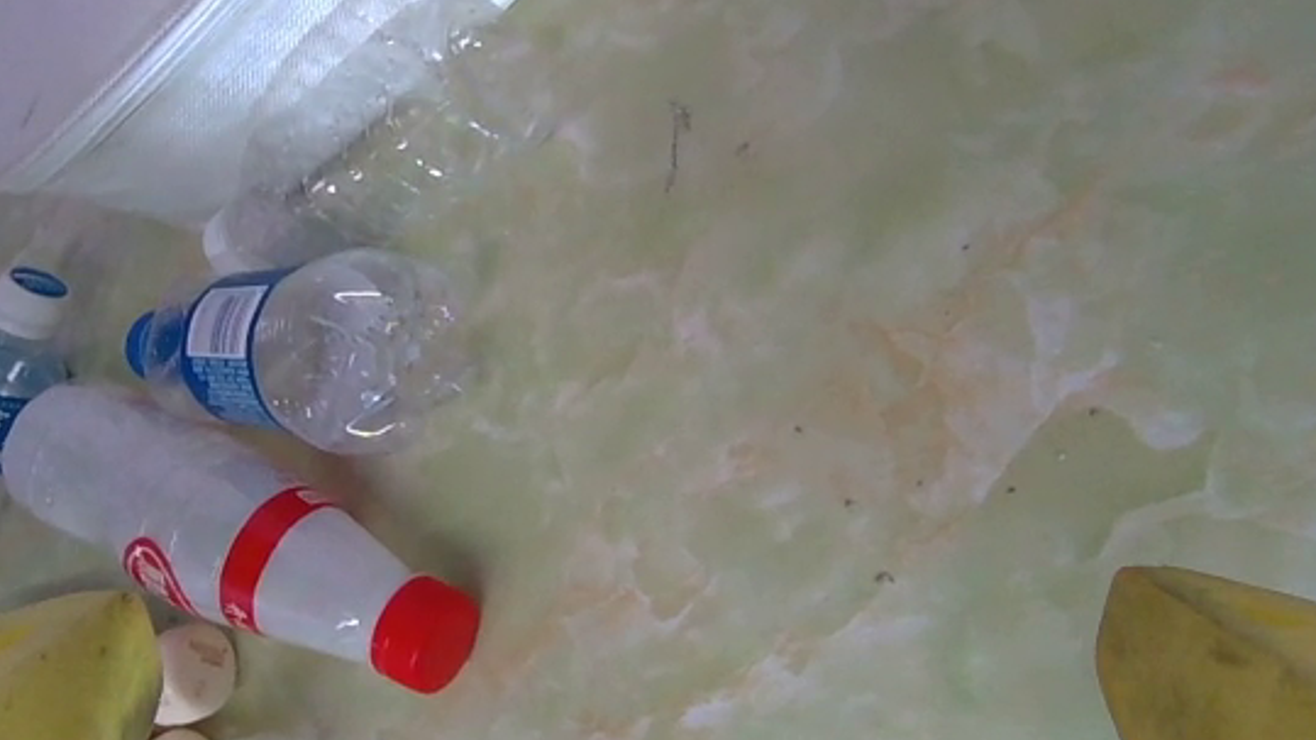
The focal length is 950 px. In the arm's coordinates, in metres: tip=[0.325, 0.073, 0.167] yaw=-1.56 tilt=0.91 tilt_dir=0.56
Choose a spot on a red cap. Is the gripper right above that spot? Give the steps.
Red cap: pixel (423, 638)
Where the gripper would land: (1008, 580)
Error right in the image ≈ -0.156 m
Error up in the image ≈ -0.013 m
Image right, in the arm's axes = (cos(yaw), sin(yaw)) = (cos(-1.56), sin(-1.56)) = (0.011, -1.000)
Image up, in the arm's axes = (-sin(yaw), cos(yaw)) = (1.000, 0.011)
Move = error right × image right + error up × image up = -0.156 × (0.011, -1.000) + (-0.013) × (1.000, 0.011) = (-0.015, 0.156) m
Goal = tip + move = (0.325, 0.073) + (-0.015, 0.156) = (0.310, 0.229) m
Distance to move = √((-0.015)² + 0.156²) = 0.157 m
Lined up (within 0.02 m)? 0.157 ≥ 0.02, so no
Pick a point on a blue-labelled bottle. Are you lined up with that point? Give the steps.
Blue-labelled bottle: pixel (333, 350)
Where the gripper would land: (1008, 580)
Error right in the image ≈ -0.165 m
Error up in the image ≈ 0.067 m
Image right, in the arm's axes = (cos(yaw), sin(yaw)) = (cos(-1.56), sin(-1.56)) = (0.011, -1.000)
Image up, in the arm's axes = (-sin(yaw), cos(yaw)) = (1.000, 0.011)
Move = error right × image right + error up × image up = -0.165 × (0.011, -1.000) + 0.067 × (1.000, 0.011) = (0.065, 0.166) m
Goal = tip + move = (0.325, 0.073) + (0.065, 0.166) = (0.390, 0.239) m
Distance to move = √(0.065² + 0.166²) = 0.178 m
Lined up (within 0.02 m)? 0.178 ≥ 0.02, so no
